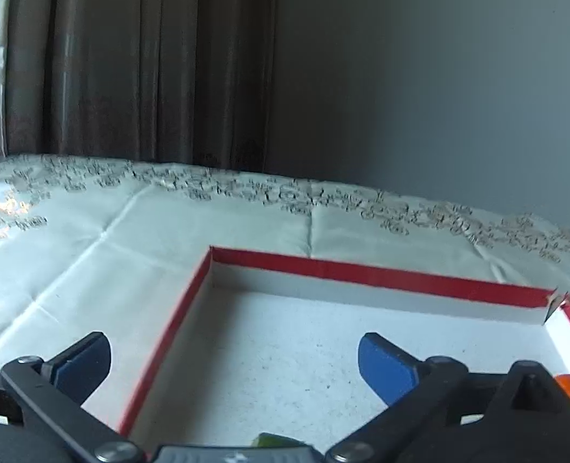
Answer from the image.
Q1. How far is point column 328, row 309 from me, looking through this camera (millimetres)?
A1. 306 millimetres

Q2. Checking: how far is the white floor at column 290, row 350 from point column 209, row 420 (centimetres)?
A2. 7.9 centimetres

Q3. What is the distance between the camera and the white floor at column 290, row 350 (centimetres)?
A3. 26.2 centimetres

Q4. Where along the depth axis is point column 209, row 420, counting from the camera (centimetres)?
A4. 20.1 centimetres

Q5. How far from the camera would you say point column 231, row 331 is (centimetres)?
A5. 27.0 centimetres

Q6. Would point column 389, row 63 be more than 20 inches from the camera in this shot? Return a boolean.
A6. true

